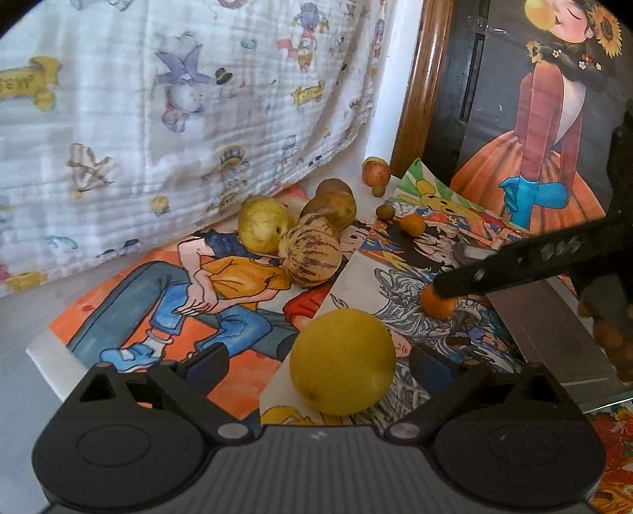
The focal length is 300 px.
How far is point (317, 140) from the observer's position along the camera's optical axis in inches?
15.75

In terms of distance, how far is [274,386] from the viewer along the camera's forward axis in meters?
0.155

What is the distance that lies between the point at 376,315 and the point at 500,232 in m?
0.376

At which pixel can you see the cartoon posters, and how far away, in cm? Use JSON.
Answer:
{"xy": [222, 285], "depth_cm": 22.7}

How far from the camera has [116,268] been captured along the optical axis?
0.191 m

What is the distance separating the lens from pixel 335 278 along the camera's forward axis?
26.9cm

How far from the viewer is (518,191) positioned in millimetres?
757

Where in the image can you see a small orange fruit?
[437,306]

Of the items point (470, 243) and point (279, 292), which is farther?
point (470, 243)

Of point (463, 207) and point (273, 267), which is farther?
point (463, 207)

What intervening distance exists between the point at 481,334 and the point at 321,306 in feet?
0.479

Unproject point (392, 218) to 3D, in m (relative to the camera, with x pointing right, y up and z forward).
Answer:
(0.114, 0.086, 0.439)

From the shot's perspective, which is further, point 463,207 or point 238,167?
point 463,207

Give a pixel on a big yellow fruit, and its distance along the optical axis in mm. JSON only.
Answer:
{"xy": [342, 362], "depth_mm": 132}

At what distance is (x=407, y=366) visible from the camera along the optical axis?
0.191 m

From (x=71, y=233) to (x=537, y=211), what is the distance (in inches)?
42.65

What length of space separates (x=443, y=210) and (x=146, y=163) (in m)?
0.581

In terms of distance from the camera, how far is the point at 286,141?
0.303 metres

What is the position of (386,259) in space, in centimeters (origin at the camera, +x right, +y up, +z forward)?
(7.4, 1.7, 31.8)

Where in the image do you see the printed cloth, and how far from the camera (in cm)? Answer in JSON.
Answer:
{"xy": [178, 118], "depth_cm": 16.5}

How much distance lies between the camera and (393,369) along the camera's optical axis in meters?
0.148
